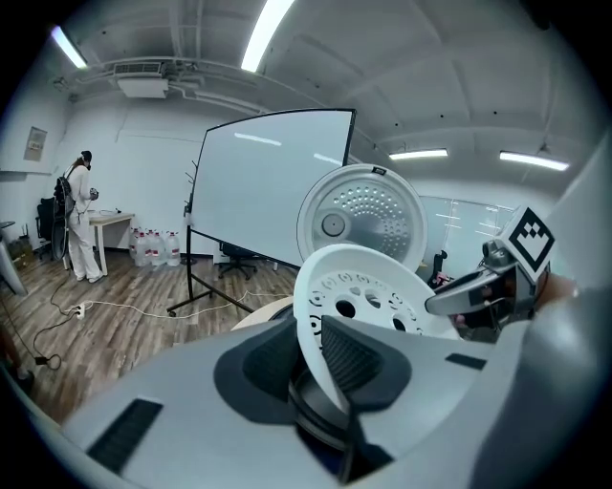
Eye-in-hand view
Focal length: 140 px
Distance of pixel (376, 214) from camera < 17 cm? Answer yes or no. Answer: No
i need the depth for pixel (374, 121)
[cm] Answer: 257.6 cm
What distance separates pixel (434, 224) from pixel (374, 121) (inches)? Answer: 112.1 in
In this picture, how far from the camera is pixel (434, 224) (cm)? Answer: 276.9 cm
